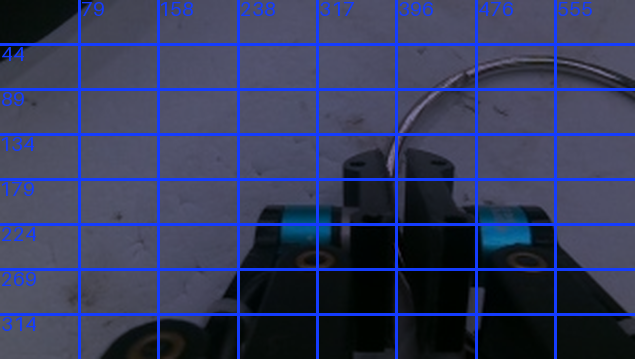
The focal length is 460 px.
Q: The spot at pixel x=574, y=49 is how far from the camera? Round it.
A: Roughly 5 inches from the viewpoint.
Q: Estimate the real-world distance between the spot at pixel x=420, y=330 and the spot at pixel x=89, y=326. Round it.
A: Estimated: 3 inches.
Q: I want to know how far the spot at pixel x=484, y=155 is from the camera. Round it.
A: It's roughly 5 inches from the lens.
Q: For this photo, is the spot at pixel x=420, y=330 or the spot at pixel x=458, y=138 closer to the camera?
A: The spot at pixel x=420, y=330, I think.
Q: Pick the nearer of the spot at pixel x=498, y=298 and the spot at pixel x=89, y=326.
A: The spot at pixel x=498, y=298 is nearer.
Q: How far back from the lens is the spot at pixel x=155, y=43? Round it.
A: It's about 6 inches away.
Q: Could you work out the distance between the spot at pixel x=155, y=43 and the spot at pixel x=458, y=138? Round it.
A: About 4 inches apart.
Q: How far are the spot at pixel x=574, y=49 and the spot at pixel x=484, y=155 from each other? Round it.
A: That's roughly 2 inches.
